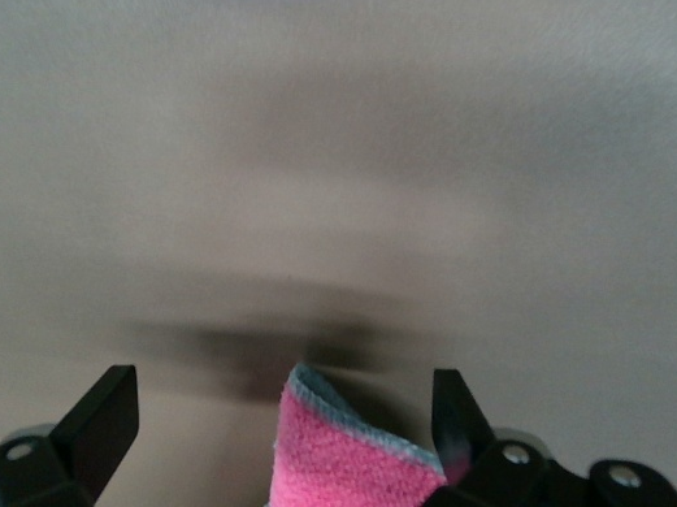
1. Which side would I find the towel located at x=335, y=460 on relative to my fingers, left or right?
right
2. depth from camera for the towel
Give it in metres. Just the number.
0.150
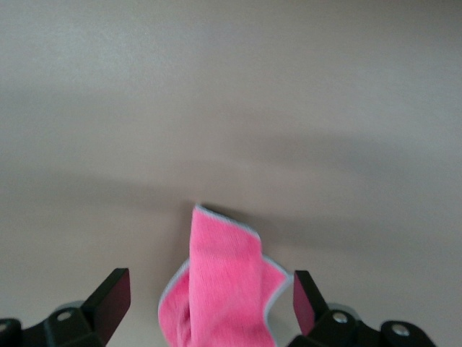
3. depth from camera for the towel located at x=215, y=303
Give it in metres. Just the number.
0.282
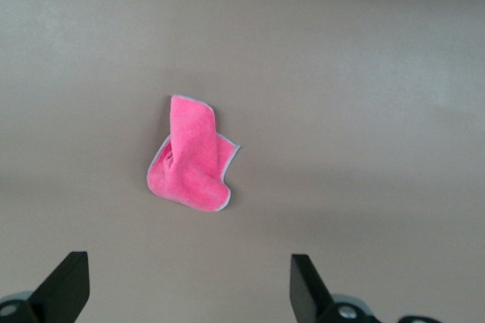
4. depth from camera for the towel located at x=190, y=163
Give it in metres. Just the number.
0.546
